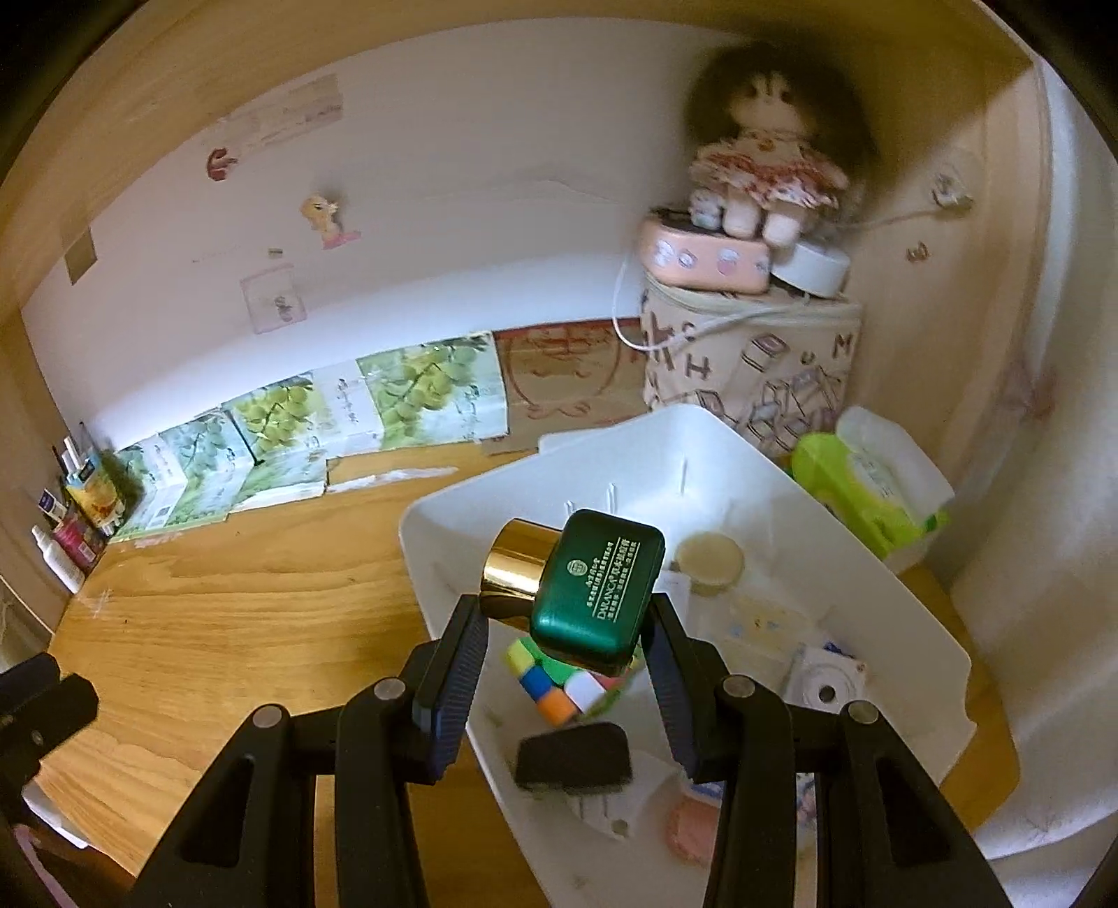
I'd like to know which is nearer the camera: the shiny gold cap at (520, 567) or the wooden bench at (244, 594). The shiny gold cap is nearer the lens.
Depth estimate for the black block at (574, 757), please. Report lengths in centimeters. Roughly 19.2 cm.
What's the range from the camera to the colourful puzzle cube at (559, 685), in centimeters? Looks like 21.2 cm.
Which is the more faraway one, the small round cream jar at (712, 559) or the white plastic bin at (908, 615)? Farther: the small round cream jar
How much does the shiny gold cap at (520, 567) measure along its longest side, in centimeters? 2.6 cm.
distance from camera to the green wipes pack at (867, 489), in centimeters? About 27.3 cm from the camera.
